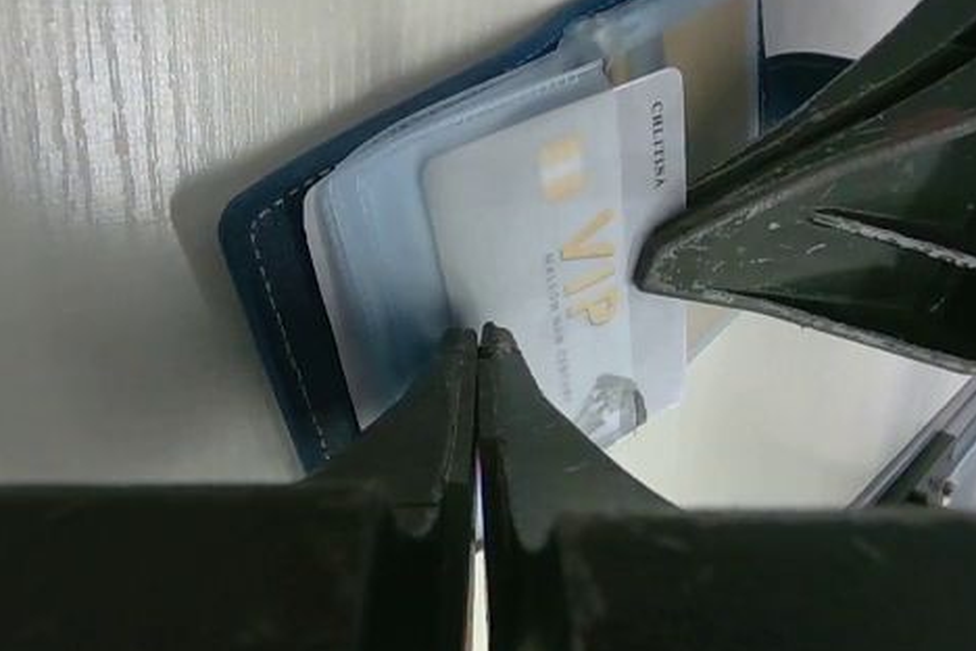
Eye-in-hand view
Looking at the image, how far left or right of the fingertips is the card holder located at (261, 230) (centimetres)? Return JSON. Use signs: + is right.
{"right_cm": -3.2}

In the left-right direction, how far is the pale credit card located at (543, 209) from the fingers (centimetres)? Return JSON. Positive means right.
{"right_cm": 1.2}

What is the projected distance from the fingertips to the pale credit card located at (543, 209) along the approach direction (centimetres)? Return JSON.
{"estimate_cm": 2.1}

